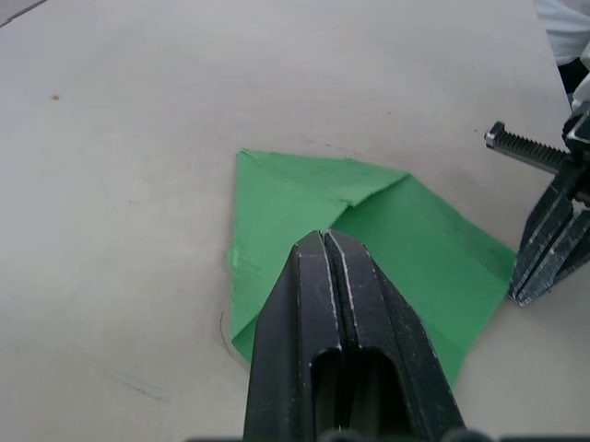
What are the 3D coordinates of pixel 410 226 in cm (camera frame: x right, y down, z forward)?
(6.2, 0.3, 19.7)

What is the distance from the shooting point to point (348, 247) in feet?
0.253

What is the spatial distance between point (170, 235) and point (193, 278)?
27mm

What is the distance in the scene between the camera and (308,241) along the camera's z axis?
0.268 feet

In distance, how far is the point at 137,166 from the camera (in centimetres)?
19.9

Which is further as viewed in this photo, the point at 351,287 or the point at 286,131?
the point at 286,131

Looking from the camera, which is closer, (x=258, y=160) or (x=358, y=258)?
(x=358, y=258)

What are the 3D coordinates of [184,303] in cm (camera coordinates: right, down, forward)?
(-4.8, 3.6, 15.8)

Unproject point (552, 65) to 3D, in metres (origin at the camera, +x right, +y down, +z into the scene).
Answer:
(0.276, -0.166, 0.384)

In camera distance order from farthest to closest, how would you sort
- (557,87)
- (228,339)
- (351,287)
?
(557,87)
(228,339)
(351,287)

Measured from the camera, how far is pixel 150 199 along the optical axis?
18.8 cm

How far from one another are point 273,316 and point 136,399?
0.335 ft

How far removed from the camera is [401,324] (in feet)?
0.209

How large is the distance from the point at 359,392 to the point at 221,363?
98 mm

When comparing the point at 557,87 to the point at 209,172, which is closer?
the point at 209,172

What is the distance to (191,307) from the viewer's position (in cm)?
15.7

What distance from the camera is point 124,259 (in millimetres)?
166

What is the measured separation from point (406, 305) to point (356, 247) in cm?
1.6

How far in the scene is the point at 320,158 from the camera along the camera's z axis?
0.729 ft

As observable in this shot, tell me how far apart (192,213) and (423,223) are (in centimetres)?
12.5

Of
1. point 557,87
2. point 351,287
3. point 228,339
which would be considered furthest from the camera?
point 557,87

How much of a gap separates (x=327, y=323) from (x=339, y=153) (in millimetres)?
184

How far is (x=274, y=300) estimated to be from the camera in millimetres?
69
